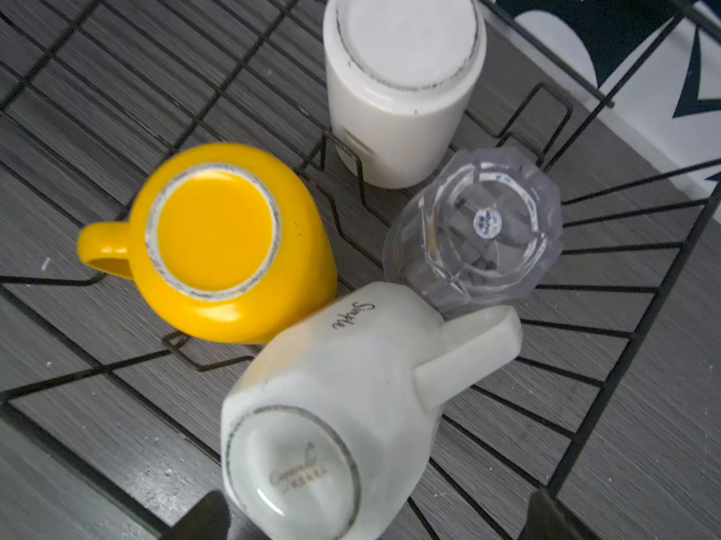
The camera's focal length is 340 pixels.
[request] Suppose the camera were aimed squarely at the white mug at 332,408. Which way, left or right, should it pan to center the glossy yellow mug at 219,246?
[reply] Left.
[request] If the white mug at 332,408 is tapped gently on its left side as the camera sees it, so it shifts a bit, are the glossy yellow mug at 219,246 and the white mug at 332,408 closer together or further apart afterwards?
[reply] Further apart.
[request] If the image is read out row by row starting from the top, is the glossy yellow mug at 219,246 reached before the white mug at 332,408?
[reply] Yes.
